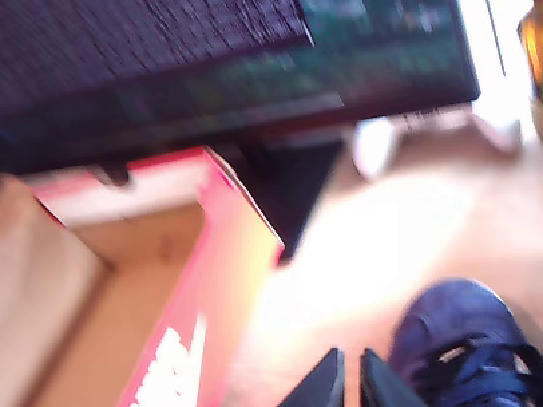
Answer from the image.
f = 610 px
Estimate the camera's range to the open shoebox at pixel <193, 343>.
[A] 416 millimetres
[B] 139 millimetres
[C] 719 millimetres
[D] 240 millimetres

[A]

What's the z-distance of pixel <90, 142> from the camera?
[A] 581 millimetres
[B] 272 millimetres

[A]

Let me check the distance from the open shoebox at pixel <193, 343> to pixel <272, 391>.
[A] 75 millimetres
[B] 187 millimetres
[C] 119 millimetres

[A]

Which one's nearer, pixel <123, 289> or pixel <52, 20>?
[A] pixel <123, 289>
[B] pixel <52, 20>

[B]

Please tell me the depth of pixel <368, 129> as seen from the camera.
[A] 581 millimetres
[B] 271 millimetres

[A]

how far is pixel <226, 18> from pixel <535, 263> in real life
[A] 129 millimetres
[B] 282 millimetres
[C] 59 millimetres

[B]

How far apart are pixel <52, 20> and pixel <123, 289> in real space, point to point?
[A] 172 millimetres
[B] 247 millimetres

[B]

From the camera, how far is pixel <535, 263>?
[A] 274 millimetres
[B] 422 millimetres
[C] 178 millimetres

[B]

